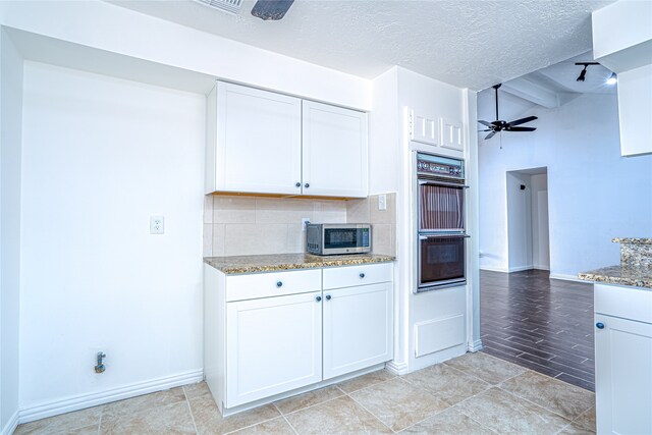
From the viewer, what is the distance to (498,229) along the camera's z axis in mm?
7520

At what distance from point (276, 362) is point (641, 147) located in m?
2.46

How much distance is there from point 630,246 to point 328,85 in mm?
2225

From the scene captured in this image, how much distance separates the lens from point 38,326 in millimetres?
1966

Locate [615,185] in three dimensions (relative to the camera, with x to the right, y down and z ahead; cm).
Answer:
(490, -53, 567)

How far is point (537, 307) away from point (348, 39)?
4198mm

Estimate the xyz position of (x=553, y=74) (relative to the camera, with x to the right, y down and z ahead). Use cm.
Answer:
(354, -222, 521)

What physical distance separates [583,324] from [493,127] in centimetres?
307

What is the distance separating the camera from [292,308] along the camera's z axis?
2.10 meters

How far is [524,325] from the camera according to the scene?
367cm

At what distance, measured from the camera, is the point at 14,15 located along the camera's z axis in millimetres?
1669

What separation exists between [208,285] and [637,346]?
2.36 metres

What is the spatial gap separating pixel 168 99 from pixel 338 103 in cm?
124

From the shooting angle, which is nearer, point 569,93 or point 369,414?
point 369,414

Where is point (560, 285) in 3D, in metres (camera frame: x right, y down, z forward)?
(4.06, 1.18, 5.80)

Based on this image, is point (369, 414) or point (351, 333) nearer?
point (369, 414)

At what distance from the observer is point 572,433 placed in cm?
178

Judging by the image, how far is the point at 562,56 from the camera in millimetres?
2443

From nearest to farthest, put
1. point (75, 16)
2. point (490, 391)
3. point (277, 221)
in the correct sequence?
1. point (75, 16)
2. point (490, 391)
3. point (277, 221)

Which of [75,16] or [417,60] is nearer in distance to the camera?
[75,16]

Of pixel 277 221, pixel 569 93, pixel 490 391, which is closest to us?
pixel 490 391

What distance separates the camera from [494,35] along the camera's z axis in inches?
84.7

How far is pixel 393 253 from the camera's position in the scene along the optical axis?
2.57 m
